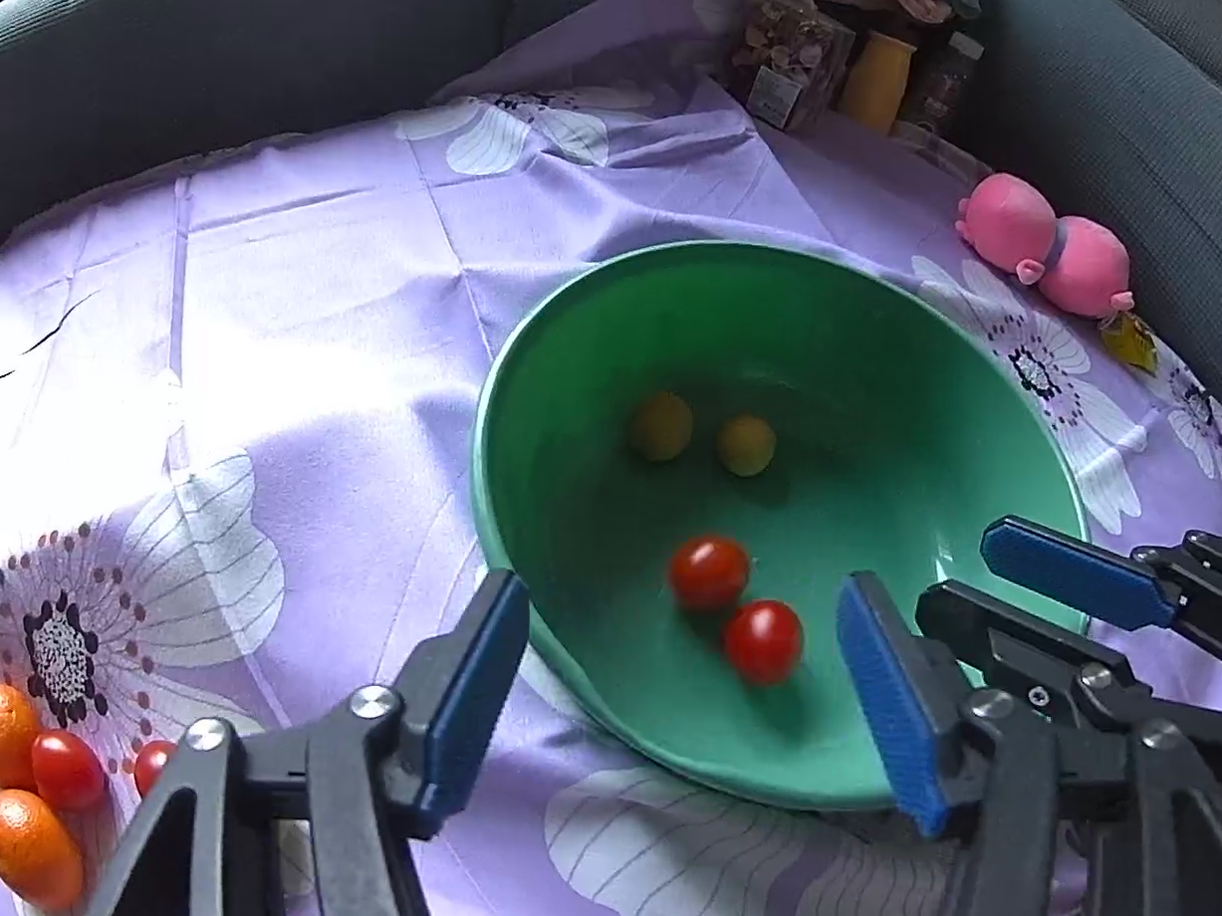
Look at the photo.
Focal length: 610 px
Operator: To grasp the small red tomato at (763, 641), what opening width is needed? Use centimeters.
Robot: About 2.7 cm.
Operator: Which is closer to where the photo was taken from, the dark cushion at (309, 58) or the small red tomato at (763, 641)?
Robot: The small red tomato.
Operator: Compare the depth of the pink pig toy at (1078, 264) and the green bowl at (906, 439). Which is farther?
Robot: The pink pig toy.
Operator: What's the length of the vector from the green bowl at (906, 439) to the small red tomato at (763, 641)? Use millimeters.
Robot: About 115 mm.
